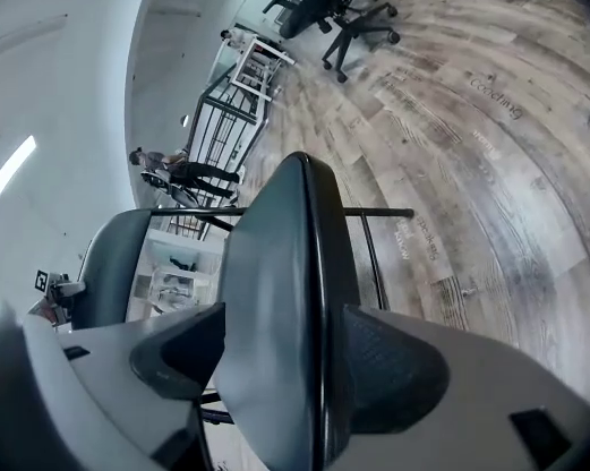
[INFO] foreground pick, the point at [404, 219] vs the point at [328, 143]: the point at [404, 219]
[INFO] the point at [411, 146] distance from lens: 0.473 m
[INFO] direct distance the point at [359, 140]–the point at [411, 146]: 0.254 m
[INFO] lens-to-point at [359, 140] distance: 0.669 m
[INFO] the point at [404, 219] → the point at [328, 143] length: 0.592 m
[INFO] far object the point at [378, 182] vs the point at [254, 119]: the point at [254, 119]
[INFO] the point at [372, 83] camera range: 0.645 m
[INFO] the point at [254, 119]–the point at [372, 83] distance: 2.084 m
